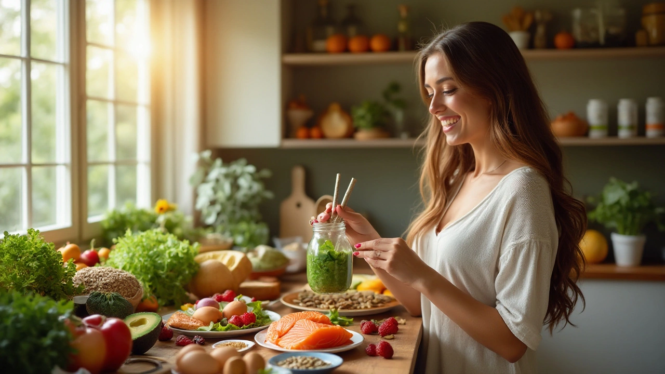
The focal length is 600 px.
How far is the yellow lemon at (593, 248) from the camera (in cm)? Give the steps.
Opposite edges: (593, 229), (593, 263)
Real size ≈ 18.1 cm
Size in pixels = 263 − 229 = 34 px
Depth = focal length × real size ÷ size in pixels = 600 × 18.1 ÷ 34 = 319.4 cm
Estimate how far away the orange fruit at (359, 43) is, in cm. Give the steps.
Opposite edges: (347, 44), (369, 44)
Real size ≈ 12.0 cm
Size in pixels = 369 − 347 = 22 px
Depth = focal length × real size ÷ size in pixels = 600 × 12.0 ÷ 22 = 327.3 cm
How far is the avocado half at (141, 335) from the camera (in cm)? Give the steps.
Opposite edges: (142, 312), (142, 354)
Real size ≈ 11.0 cm
Size in pixels = 354 − 312 = 42 px
Depth = focal length × real size ÷ size in pixels = 600 × 11.0 ÷ 42 = 157.1 cm
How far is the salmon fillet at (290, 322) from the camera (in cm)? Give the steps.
Opposite edges: (266, 338), (326, 316)
Real size ≈ 18.2 cm
Size in pixels = √((326 − 266)² + (338 − 316)²) = 64 px
Depth = focal length × real size ÷ size in pixels = 600 × 18.2 ÷ 64 = 170.6 cm
